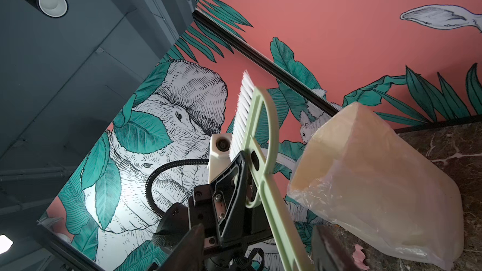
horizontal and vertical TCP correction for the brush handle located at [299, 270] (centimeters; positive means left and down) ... (-2.1, 0.6)
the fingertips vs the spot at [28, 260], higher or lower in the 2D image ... higher
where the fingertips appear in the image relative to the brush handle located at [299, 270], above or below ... above
